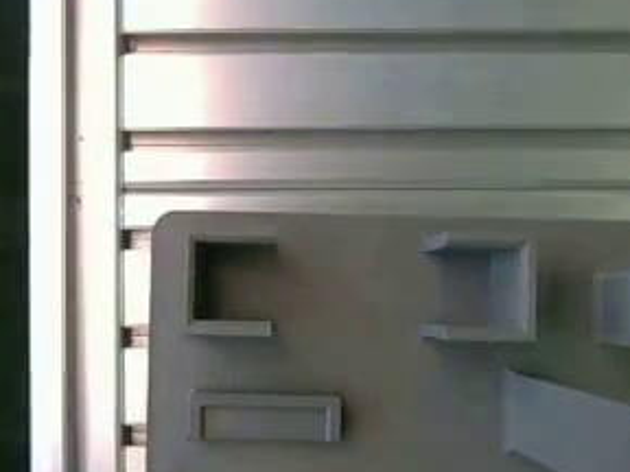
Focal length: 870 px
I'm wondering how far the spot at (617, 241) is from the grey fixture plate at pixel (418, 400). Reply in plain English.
The actual distance between the grey fixture plate at pixel (418, 400) and the spot at (617, 241) is close to 102 millimetres.

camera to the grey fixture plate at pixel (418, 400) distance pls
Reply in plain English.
The distance from the camera to the grey fixture plate at pixel (418, 400) is 346 millimetres.

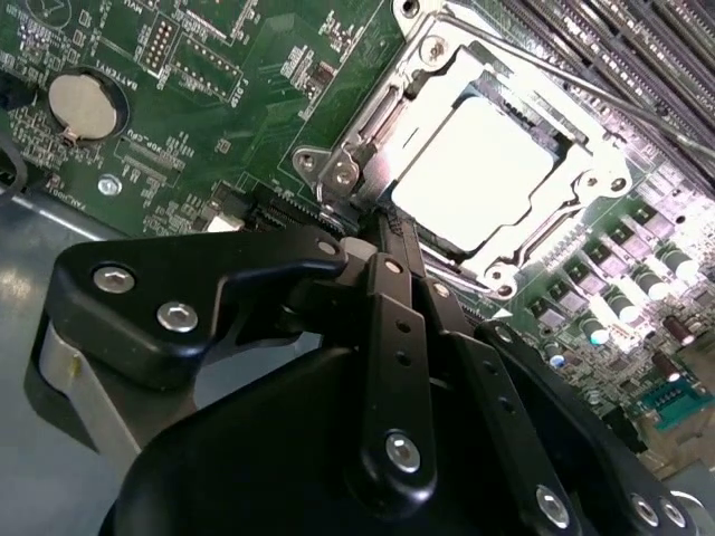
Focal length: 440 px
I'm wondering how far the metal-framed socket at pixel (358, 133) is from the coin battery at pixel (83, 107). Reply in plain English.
The actual distance between the coin battery at pixel (83, 107) and the metal-framed socket at pixel (358, 133) is close to 86 millimetres.

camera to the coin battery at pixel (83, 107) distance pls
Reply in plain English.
The distance from the camera to the coin battery at pixel (83, 107) is 136 millimetres.

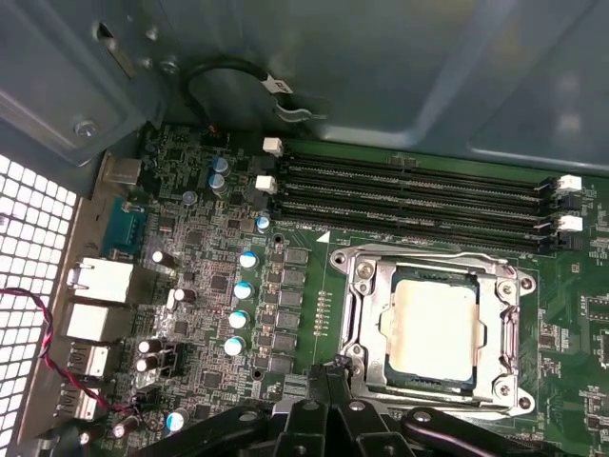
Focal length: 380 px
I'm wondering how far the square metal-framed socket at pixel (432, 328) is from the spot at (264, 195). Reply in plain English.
The actual distance between the spot at (264, 195) and the square metal-framed socket at pixel (432, 328) is close to 103 millimetres.

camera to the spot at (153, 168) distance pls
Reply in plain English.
The distance from the camera to the spot at (153, 168) is 204 millimetres.

